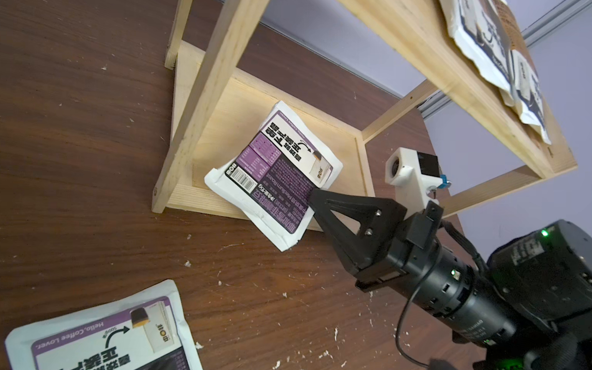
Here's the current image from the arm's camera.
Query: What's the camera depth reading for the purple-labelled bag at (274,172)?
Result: around 23.2 cm
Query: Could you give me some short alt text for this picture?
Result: A black robotic gripper reaches toward a white and purple pouch on a small wooden shelf.
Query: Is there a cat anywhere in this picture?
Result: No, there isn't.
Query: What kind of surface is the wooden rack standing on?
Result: It stands on a dark brown surface with a wood-grain look.
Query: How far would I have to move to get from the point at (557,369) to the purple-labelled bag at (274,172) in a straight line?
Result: around 25.3 cm
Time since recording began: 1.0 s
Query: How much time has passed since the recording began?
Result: 1.0 s
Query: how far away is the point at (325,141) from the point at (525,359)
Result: around 29.5 cm
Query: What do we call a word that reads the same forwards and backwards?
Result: A word that reads the same in both directions is called a palindrome.
